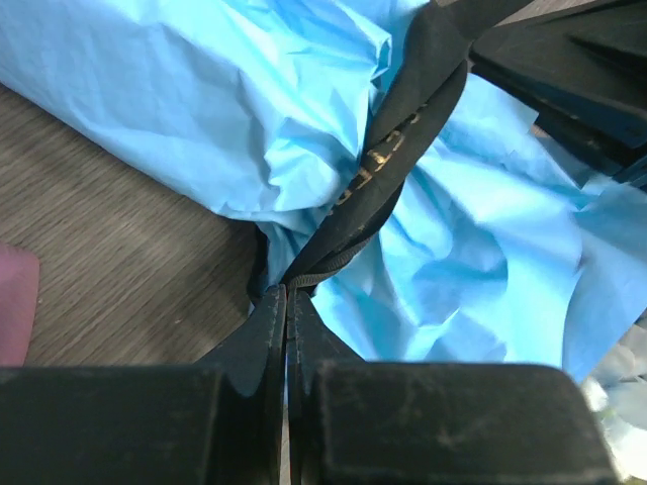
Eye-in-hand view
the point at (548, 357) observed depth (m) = 0.169
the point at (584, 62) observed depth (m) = 0.166
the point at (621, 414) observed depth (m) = 0.188
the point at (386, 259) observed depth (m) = 0.153
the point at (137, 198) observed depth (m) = 0.182
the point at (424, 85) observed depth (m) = 0.144
